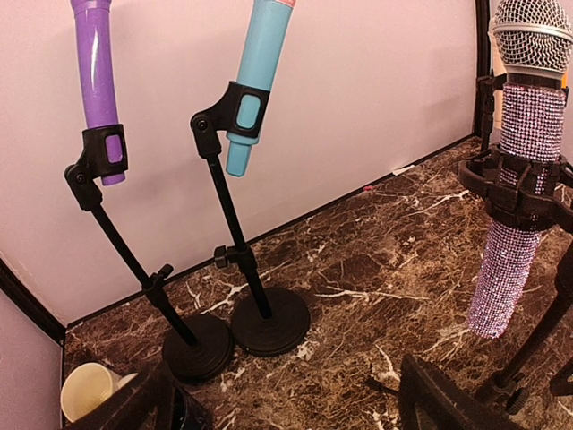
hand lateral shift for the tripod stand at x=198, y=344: left: 5 inches
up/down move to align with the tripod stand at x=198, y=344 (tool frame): down: 9 inches
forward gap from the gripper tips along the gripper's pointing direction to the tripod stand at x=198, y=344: 9 inches
